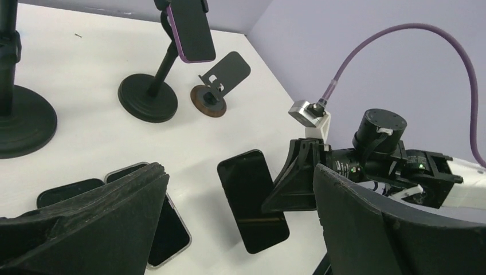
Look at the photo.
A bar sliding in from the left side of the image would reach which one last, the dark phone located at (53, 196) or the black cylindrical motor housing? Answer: the black cylindrical motor housing
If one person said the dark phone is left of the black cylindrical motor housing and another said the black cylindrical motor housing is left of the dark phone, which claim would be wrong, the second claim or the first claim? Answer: the second claim
